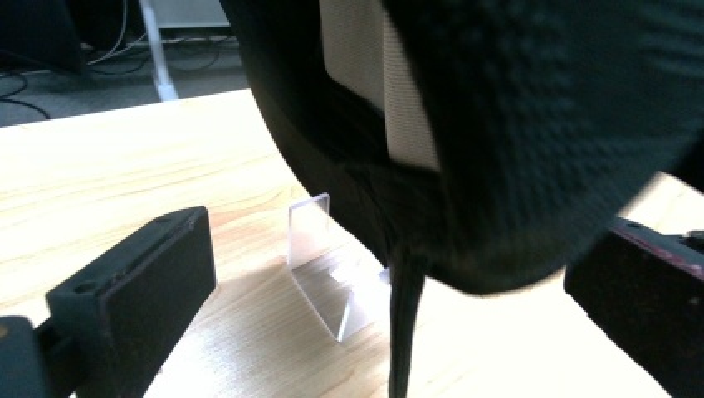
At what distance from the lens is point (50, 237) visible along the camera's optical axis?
261mm

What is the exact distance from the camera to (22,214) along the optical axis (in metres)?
0.261

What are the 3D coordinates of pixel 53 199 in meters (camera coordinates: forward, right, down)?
(0.286, -0.239, 0.000)

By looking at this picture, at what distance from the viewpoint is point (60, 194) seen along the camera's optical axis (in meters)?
0.294

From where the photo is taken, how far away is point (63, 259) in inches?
9.98

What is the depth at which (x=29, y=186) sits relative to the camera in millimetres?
282

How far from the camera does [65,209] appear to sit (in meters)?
0.286

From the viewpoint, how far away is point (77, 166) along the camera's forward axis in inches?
12.90

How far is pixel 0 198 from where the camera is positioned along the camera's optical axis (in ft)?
0.859

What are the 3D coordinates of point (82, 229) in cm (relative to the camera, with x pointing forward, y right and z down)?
(28.1, -21.2, 2.4)

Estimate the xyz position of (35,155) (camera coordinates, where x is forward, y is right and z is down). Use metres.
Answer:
(0.310, -0.274, -0.038)

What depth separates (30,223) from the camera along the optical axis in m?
0.261
